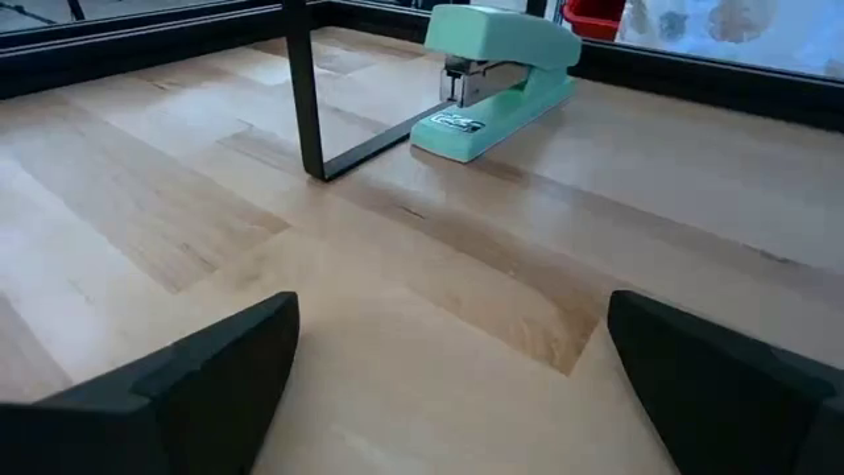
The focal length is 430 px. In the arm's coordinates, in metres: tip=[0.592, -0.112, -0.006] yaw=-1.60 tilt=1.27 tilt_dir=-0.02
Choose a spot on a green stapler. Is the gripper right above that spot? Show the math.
Green stapler: at (511, 52)
Spot straight below the gripper: (461, 335)
Error right in the image ≈ 0.032 m
Error up in the image ≈ 0.133 m
Image right, in the arm's axes = (cos(yaw), sin(yaw)) = (cos(-1.60), sin(-1.60)) = (-0.029, -1.000)
Image up, in the arm's axes = (-sin(yaw), cos(yaw)) = (1.000, -0.029)
Move = error right · image right + error up · image up = 0.032 · (-0.029, -1.000) + 0.133 · (1.000, -0.029) = (0.132, -0.036) m
Target = tip + move = (0.592, -0.112) + (0.132, -0.036) = (0.724, -0.148) m
Distance to move = √(0.132² + (-0.036)²) = 0.137 m
Lined up (within 0.02 m)? 0.137 ≥ 0.02, so no
